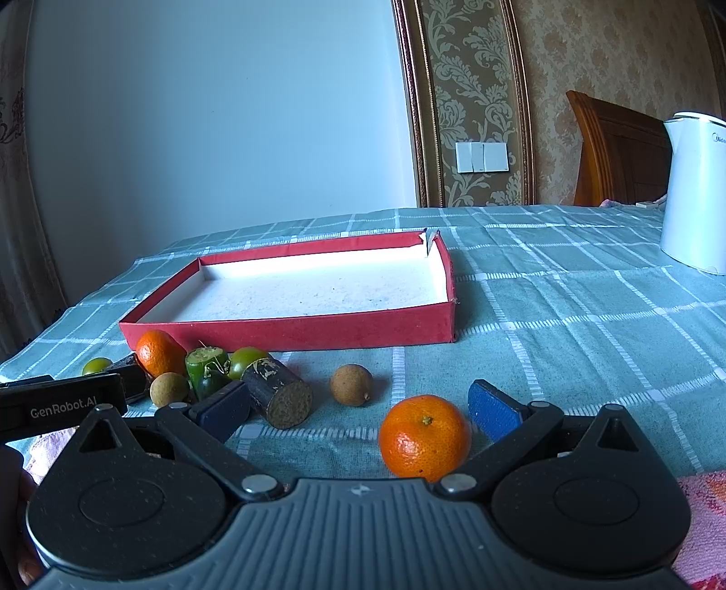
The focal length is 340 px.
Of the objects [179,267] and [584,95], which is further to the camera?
[584,95]

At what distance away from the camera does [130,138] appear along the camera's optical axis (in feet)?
2.46

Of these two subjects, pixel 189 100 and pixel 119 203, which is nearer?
pixel 189 100

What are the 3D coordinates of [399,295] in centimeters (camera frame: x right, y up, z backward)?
(3.9, 0.9, -33.8)

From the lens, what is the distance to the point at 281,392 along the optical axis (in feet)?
0.60

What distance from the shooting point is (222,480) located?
5.7cm

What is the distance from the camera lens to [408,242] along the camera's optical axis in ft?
1.35

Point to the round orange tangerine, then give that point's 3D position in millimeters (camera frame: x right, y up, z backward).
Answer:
(424, 437), at (29, -59, -139)

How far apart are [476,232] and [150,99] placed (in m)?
0.96

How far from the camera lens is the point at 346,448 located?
17.5cm

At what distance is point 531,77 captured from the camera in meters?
0.83

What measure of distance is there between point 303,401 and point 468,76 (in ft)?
3.20

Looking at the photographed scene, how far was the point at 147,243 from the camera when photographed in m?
0.89

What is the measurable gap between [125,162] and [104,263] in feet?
1.09

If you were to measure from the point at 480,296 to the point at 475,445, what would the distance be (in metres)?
0.18

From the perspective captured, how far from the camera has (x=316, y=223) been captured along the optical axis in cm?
69.9

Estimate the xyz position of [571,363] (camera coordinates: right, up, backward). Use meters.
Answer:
(0.154, -0.043, -0.208)
